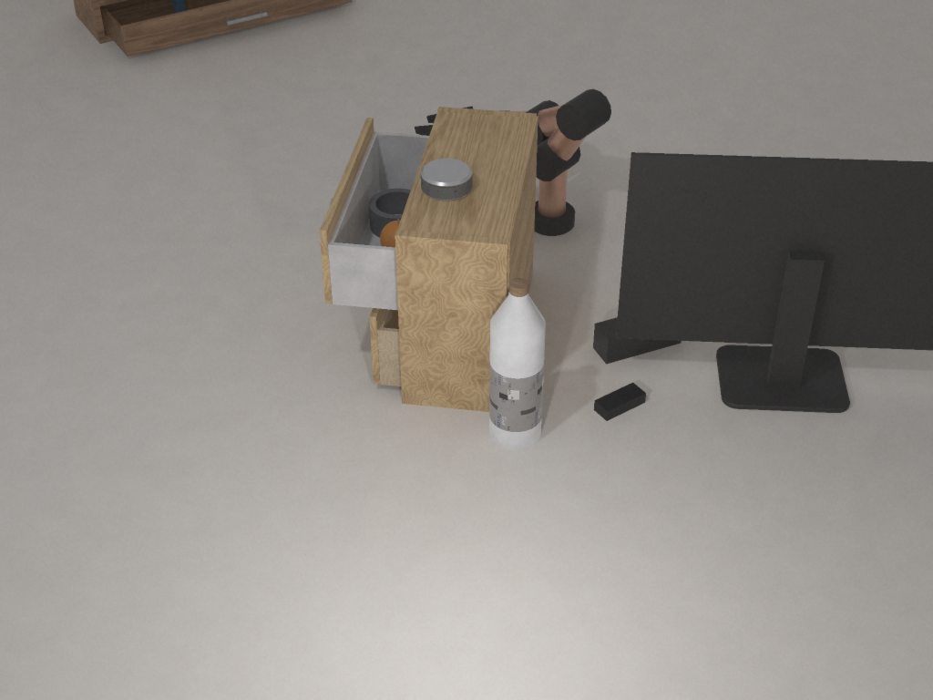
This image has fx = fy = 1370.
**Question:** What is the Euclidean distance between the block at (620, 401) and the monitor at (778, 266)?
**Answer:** Straight line: 0.35m.

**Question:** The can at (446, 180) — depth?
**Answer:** 2.22m from the camera.

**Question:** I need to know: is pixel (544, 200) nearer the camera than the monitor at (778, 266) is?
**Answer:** No.

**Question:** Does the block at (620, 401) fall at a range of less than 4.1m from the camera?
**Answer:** Yes.

